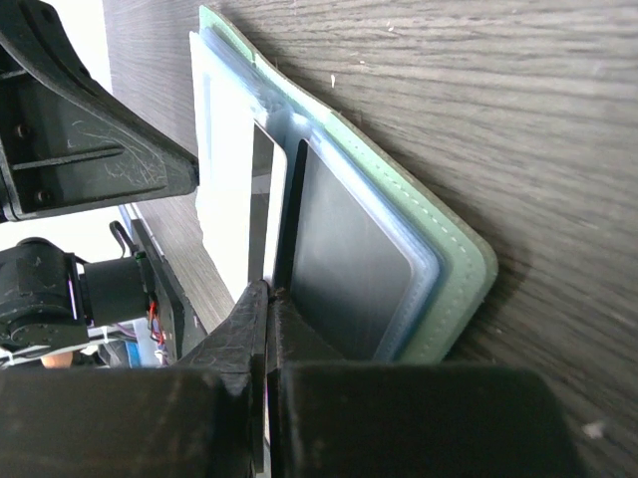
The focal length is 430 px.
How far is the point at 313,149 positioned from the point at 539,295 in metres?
0.067

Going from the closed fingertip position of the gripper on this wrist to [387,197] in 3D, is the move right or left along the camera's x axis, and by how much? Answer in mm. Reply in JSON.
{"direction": "right", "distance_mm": 33}

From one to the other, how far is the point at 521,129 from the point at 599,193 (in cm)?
1.6

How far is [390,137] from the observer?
0.102 m

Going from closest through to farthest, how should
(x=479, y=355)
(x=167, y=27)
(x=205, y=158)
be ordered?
(x=479, y=355), (x=205, y=158), (x=167, y=27)

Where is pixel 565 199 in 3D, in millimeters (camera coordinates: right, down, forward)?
(38, -6, 70)

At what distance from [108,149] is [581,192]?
6.93 inches

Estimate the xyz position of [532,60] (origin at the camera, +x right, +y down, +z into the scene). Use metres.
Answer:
(0.033, -0.028, 0.071)

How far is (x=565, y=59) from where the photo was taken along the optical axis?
67mm

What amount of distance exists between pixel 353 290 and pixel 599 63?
0.221 ft

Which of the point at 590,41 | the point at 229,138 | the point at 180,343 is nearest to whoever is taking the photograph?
the point at 590,41

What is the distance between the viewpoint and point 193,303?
0.306 metres

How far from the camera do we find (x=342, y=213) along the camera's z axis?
11.1cm

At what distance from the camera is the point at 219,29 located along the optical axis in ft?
0.552

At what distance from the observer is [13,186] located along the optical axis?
175mm

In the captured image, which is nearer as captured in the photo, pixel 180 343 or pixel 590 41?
pixel 590 41

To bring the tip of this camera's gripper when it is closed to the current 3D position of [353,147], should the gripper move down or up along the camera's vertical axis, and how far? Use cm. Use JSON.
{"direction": "up", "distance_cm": 4.2}

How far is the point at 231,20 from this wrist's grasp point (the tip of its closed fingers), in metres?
0.111

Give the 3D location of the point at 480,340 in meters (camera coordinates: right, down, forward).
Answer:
(0.032, 0.020, 0.088)

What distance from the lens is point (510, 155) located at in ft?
0.252

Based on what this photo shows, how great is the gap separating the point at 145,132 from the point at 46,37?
0.067 meters

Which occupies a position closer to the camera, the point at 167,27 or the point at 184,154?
the point at 184,154

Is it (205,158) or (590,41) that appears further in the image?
(205,158)

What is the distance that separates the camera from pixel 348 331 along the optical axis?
0.115 m

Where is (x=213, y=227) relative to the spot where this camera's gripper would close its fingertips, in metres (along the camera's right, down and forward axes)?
(-0.030, -0.025, 0.043)

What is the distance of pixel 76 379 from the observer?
3.2 cm

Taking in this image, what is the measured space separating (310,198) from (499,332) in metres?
0.062
